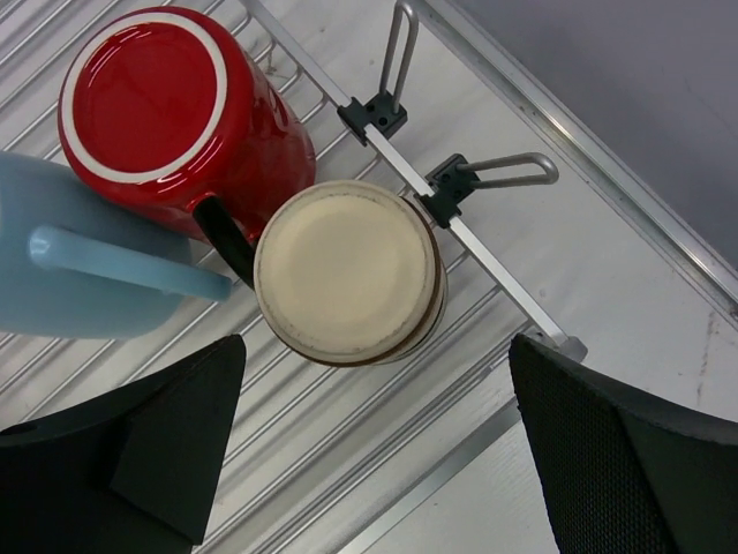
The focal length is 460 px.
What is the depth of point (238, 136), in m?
0.170
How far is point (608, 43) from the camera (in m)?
0.257
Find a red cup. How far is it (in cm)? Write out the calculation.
Pixel: (175, 127)
Edge pixels: (138, 212), (239, 47)
Size in pixels = √((239 − 138)² + (212 − 47)²) = 193 px
Real size ≈ 7.5 cm
Depth = focal length × real size / size in pixels = 460 × 7.5 / 193 = 17.9 cm
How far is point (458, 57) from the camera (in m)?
0.304
